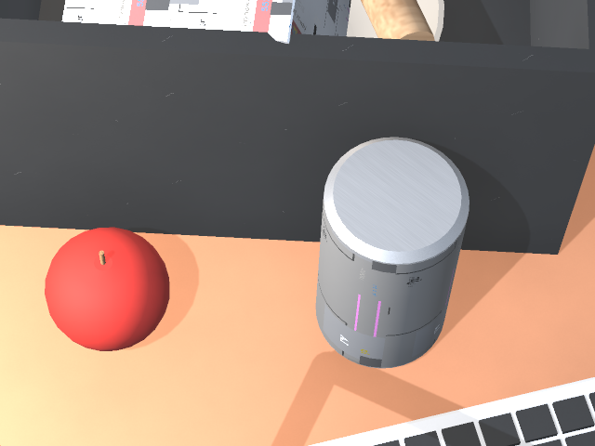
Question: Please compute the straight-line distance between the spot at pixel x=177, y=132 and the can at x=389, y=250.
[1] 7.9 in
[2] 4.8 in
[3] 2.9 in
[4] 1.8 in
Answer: 2

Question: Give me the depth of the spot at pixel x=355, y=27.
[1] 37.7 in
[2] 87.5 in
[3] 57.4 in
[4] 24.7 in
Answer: 1

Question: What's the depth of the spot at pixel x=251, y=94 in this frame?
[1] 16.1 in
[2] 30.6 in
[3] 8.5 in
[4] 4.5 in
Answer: 2

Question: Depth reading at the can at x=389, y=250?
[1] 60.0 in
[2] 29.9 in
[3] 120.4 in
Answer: 2

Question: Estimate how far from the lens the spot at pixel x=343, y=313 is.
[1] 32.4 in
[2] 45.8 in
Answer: 1

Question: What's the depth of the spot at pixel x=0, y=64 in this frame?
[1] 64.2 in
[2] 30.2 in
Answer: 2

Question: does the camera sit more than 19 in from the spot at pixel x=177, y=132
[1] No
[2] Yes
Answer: 2

